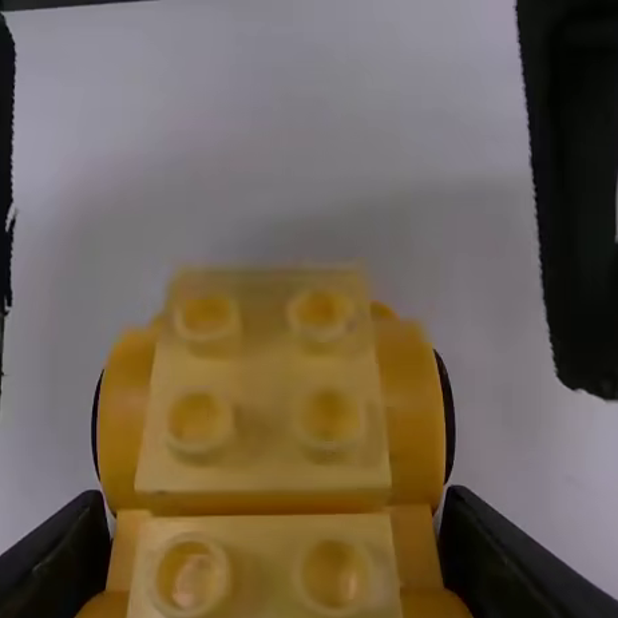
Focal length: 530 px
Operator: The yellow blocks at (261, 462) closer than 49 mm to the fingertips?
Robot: yes
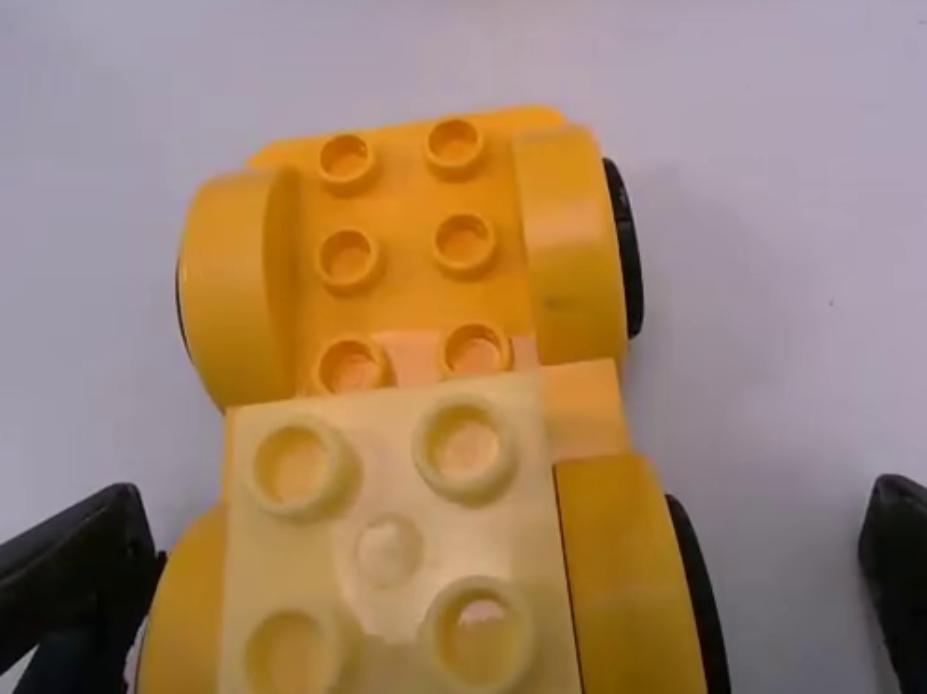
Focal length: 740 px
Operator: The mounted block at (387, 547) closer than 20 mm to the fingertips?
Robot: no
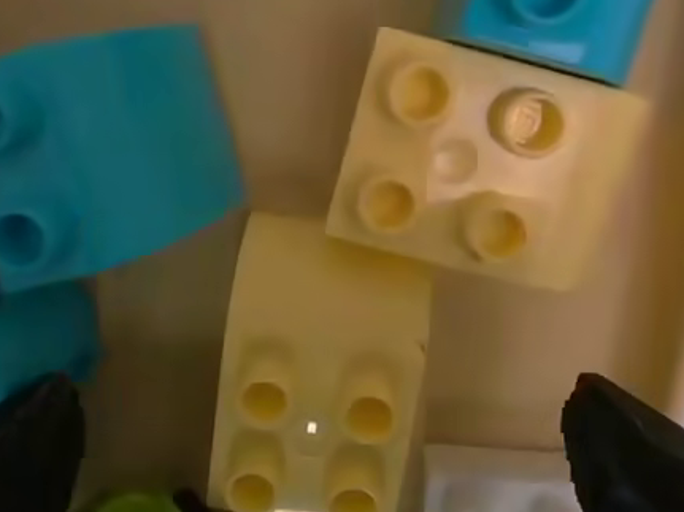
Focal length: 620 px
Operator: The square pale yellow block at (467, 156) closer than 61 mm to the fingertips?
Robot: yes
